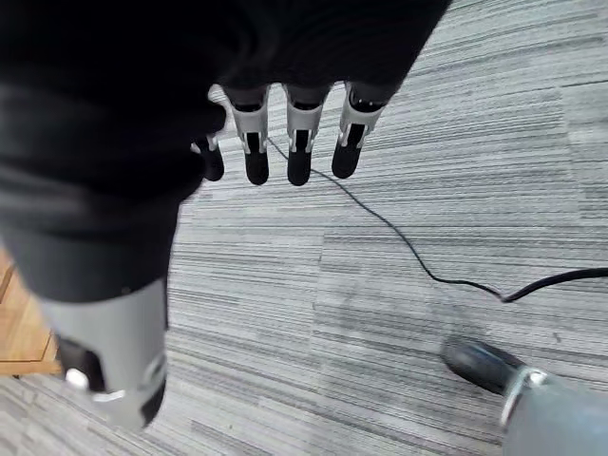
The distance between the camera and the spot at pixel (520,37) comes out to 59 centimetres.
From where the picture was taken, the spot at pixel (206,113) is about 6 centimetres away.
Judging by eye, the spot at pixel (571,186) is 49 centimetres from the camera.
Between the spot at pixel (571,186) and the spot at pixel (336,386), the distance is 53 centimetres.
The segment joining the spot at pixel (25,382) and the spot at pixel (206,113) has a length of 141 centimetres.
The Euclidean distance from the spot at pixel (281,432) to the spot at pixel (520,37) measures 91 centimetres.
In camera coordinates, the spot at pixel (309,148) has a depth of 18 centimetres.
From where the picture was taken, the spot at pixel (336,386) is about 56 centimetres away.
